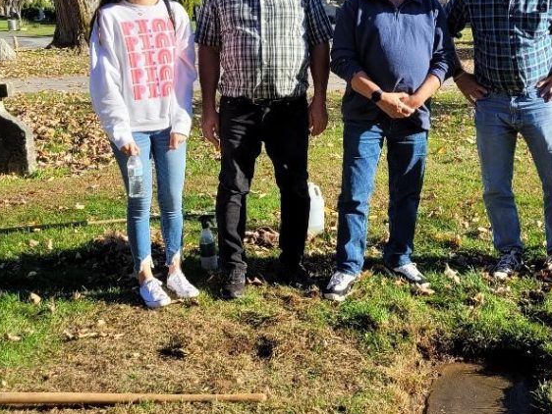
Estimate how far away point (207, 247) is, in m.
5.055
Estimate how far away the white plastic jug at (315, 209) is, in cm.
576.2
